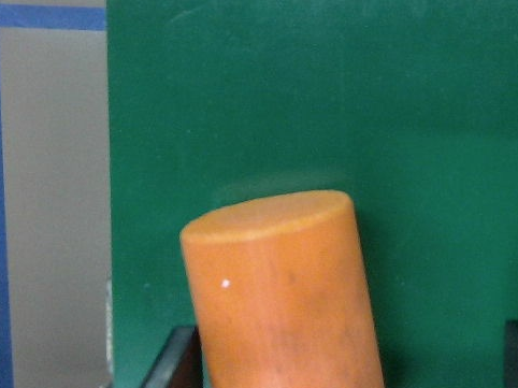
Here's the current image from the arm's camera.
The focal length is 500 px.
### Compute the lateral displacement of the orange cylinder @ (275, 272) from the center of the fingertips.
Roughly 21 mm left.

